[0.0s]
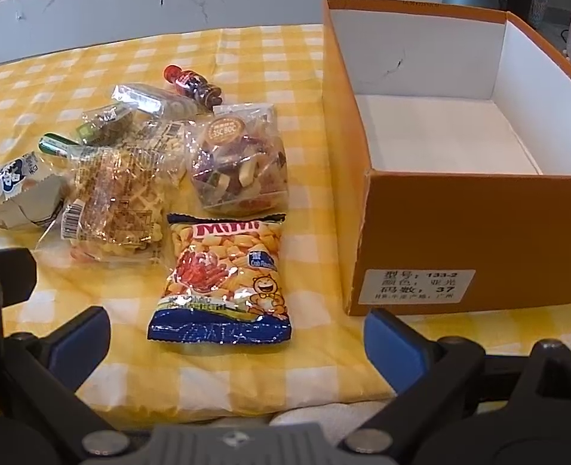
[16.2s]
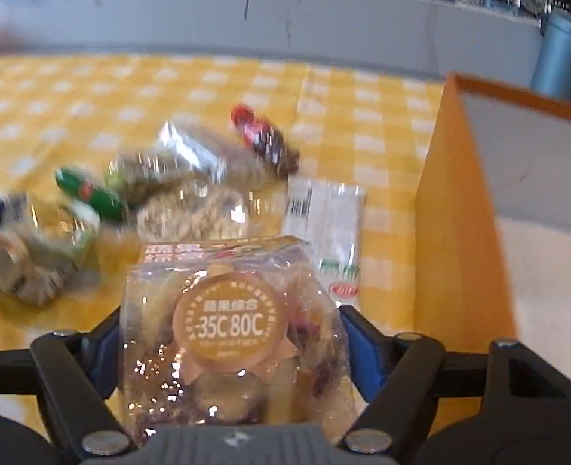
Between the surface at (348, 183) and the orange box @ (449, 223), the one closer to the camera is the orange box @ (449, 223).
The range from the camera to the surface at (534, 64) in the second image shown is 1480 mm.
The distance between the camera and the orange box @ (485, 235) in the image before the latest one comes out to 230 mm.
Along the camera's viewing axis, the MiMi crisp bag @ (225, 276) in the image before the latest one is 273 mm out.
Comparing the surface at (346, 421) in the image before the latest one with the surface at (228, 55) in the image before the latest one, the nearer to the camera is the surface at (346, 421) in the image before the latest one.
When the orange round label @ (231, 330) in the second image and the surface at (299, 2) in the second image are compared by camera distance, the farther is the surface at (299, 2) in the second image.
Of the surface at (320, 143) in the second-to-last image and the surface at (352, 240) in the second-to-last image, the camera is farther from the surface at (320, 143) in the second-to-last image.
